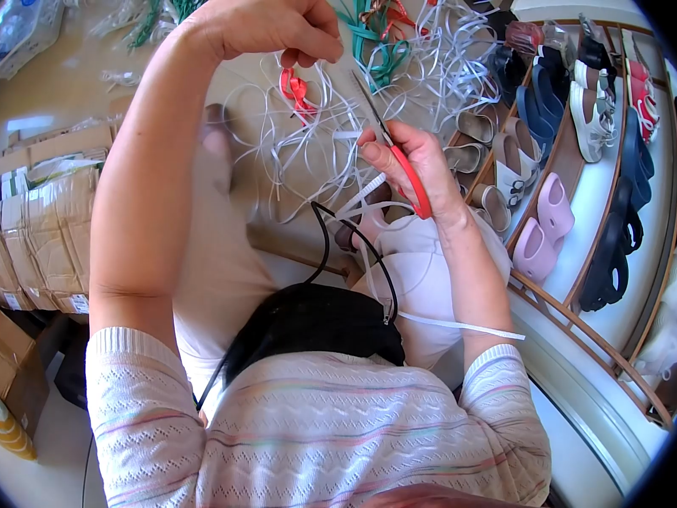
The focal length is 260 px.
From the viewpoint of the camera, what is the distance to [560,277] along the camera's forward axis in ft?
1.775

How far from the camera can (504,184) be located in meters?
0.567

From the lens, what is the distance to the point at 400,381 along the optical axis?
0.236 meters

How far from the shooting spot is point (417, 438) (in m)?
0.170

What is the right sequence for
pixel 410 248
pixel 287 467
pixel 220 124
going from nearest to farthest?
pixel 287 467 → pixel 410 248 → pixel 220 124

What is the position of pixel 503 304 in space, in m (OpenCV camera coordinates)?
(0.214, 0.066, 0.284)

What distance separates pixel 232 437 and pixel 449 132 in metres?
0.896

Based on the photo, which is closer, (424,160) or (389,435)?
(389,435)

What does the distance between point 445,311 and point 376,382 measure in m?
0.187

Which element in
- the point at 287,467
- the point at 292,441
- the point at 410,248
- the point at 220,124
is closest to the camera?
the point at 287,467

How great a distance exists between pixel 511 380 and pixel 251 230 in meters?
0.665

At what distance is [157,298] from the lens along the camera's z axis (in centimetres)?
17.1

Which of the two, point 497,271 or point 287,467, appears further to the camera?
point 497,271

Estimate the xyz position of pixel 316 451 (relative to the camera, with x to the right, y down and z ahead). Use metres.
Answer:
(-0.012, 0.136, 0.141)

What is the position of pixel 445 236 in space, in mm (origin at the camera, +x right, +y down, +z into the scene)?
(118, -18, 269)

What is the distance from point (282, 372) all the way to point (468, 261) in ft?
0.725

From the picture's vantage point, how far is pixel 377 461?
0.145 metres

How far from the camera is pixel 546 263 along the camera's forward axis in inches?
17.36

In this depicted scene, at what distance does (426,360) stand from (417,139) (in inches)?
12.89

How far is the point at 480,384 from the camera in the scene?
0.773ft

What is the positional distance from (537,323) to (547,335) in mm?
44

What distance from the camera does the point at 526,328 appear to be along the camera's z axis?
50.2cm

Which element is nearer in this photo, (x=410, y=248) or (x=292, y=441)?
(x=292, y=441)
